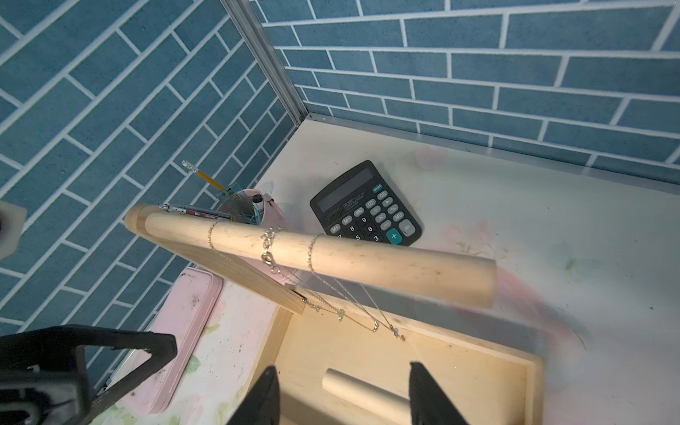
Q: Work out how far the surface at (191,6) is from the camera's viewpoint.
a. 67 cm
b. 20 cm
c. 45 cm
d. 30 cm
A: c. 45 cm
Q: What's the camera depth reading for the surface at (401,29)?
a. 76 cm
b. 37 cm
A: b. 37 cm
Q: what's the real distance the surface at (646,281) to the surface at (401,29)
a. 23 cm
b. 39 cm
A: b. 39 cm
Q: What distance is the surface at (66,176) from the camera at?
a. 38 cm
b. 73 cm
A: a. 38 cm
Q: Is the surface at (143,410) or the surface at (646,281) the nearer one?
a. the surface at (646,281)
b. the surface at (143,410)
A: a. the surface at (646,281)
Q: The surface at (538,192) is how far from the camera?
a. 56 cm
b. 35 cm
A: b. 35 cm
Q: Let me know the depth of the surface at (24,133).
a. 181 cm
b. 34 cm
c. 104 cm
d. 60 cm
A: b. 34 cm
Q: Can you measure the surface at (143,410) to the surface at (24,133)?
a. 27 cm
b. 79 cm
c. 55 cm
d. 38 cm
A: d. 38 cm
